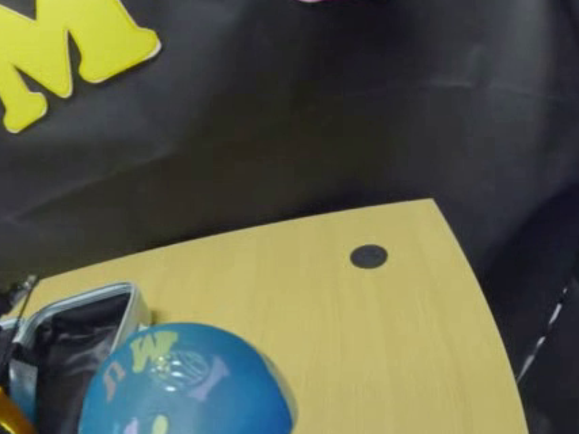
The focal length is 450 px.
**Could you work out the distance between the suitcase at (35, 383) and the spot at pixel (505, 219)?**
It's about 90.8cm.

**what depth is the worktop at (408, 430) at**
About 40.0cm from the camera.

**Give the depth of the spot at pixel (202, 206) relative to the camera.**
Close to 86.6cm.

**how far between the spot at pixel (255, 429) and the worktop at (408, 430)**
~41.8cm

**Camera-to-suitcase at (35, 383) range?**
About 52.4cm.

